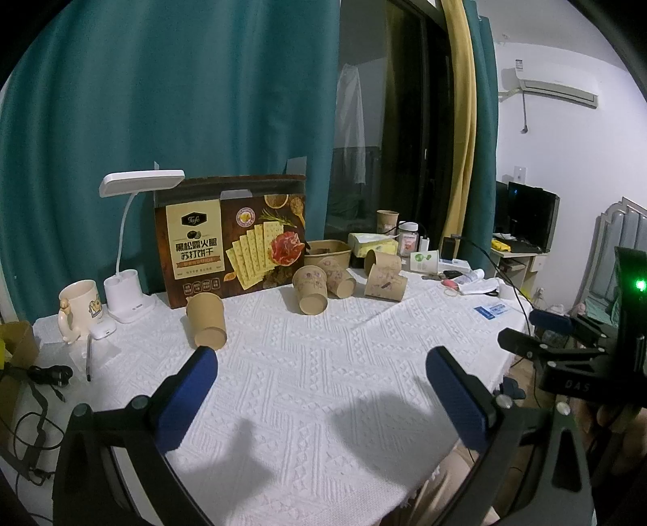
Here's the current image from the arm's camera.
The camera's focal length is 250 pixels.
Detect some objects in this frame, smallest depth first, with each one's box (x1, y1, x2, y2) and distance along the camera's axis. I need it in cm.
- brown paper cup: [186, 292, 227, 350], 36.6 cm
- white desk lamp: [99, 170, 185, 323], 40.6 cm
- cracker box: [154, 175, 305, 308], 47.8 cm
- brown paper cup: [293, 265, 328, 315], 48.4 cm
- brown paper cup: [365, 265, 408, 301], 52.2 cm
- brown paper cup: [317, 257, 356, 299], 52.6 cm
- brown paper cup: [364, 250, 402, 276], 63.1 cm
- yellow tissue pack: [347, 233, 398, 258], 66.7 cm
- brown paper bowl: [304, 240, 351, 268], 75.3 cm
- brown paper cup: [376, 210, 399, 234], 78.8 cm
- teal curtain: [459, 0, 498, 269], 103.6 cm
- yellow tissue pack: [491, 239, 511, 252], 109.8 cm
- black monitor: [493, 181, 510, 233], 147.4 cm

